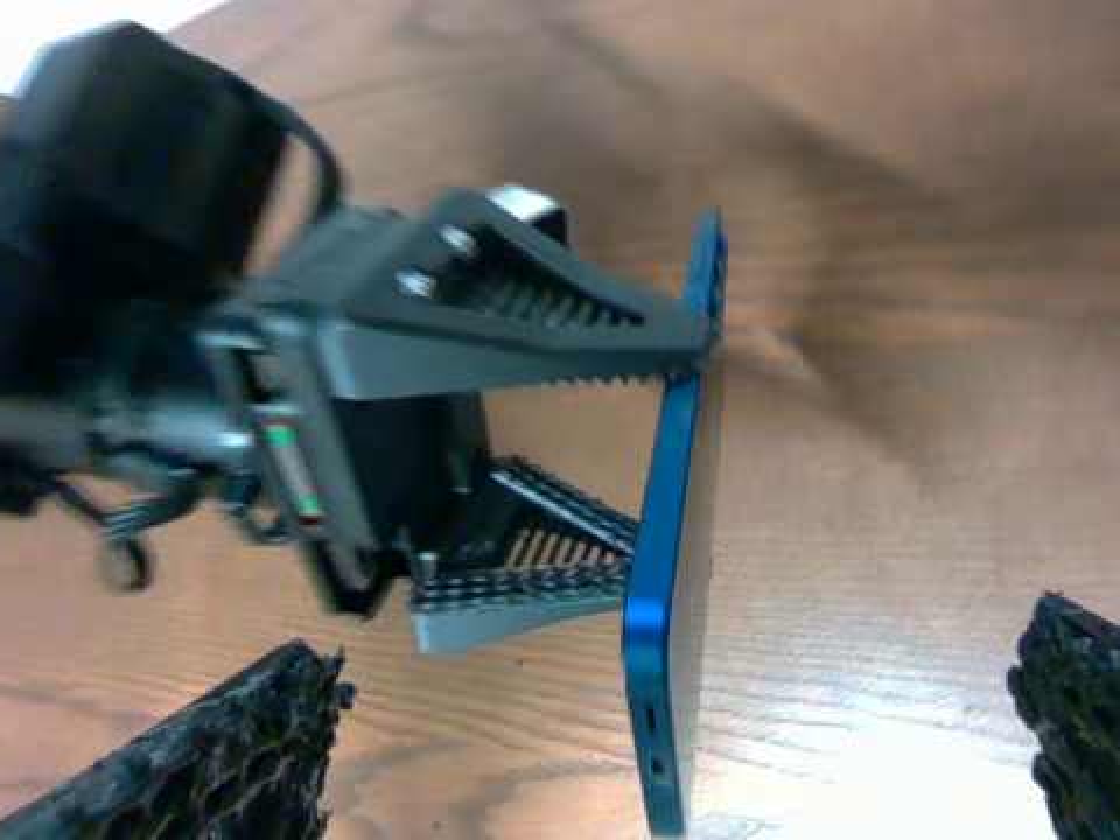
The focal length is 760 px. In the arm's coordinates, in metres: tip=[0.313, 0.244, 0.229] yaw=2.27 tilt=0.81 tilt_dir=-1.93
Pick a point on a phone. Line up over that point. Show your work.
Phone: at (661, 614)
Going straight down, the gripper lands at: (919, 638)
Error right in the picture ≈ -0.008 m
Error up in the picture ≈ 0.009 m
Picture right, in the arm's axes = (cos(yaw), sin(yaw)) = (cos(2.27), sin(2.27)) = (-0.644, 0.765)
Picture up, in the arm's axes = (-sin(yaw), cos(yaw)) = (-0.765, -0.644)
Move = error right × picture right + error up × picture up = -0.008 × (-0.644, 0.765) + 0.009 × (-0.765, -0.644) = (-0.002, -0.012) m
New position = tip + move = (0.313, 0.244) + (-0.002, -0.012) = (0.311, 0.232) m
Length of the move = √((-0.002)² + (-0.012)²) = 0.012 m
Lined up before the move (within 0.02 m)? 0.012 < 0.02, so yes
